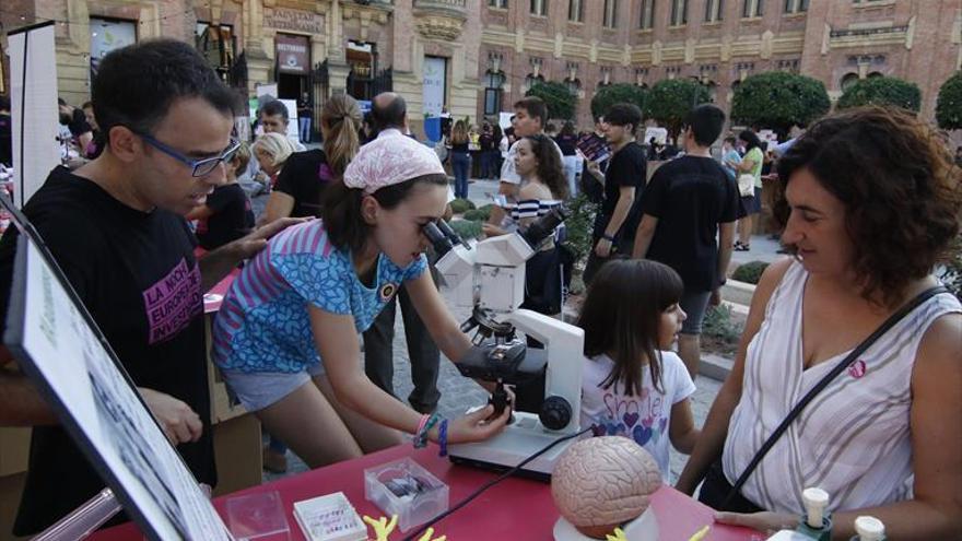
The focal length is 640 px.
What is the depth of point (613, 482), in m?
1.25
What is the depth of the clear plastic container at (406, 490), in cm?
143.8
